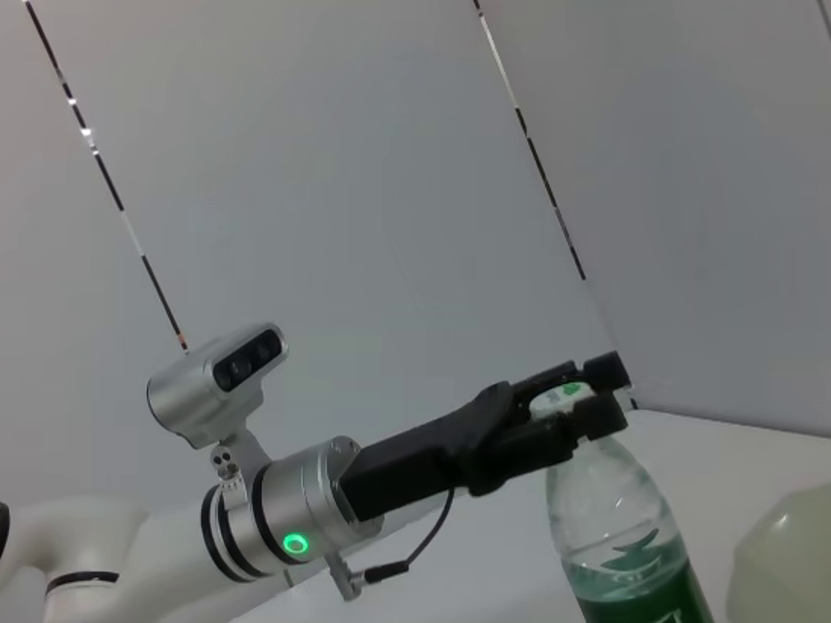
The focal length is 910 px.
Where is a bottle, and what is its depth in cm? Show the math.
Position in the image: (615, 531)
Edge pixels: (571, 584), (681, 542)
Size in the image = √((681 − 571)² + (584 − 542)²) = 118 px
Actual size ≈ 5.6 cm
Distance = focal length × actual size / size in the image = 910 × 5.6 / 118 = 43.2 cm
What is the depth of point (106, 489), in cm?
83.3
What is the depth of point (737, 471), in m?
0.724
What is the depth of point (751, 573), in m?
0.466
